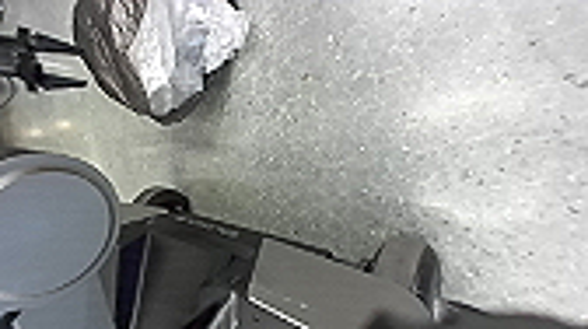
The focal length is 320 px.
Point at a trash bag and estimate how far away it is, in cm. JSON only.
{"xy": [159, 43], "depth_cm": 53.8}
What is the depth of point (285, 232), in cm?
62.8
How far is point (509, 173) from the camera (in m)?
0.413
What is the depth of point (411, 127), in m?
0.478
